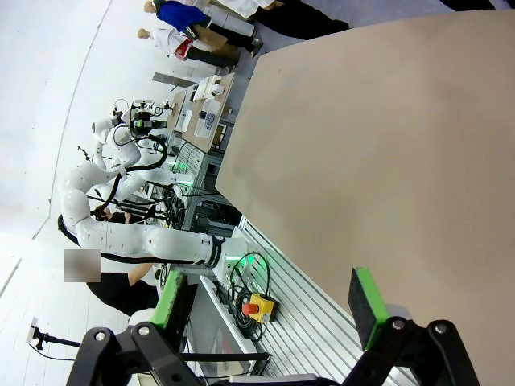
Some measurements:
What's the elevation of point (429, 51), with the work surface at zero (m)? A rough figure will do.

0.00m

